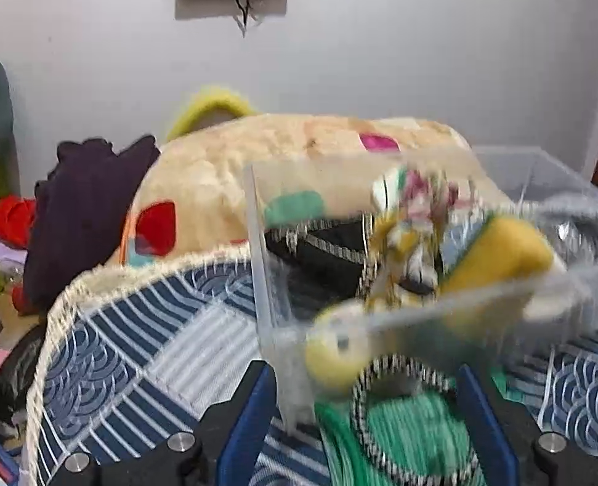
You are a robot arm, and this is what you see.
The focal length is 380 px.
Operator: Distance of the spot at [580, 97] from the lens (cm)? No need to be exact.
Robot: 161
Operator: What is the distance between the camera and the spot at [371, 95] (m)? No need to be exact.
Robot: 1.50
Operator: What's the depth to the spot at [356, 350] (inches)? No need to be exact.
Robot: 6
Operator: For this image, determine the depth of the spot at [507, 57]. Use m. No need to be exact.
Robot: 1.45
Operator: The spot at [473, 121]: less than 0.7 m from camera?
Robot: No
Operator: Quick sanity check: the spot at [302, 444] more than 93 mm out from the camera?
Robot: Yes
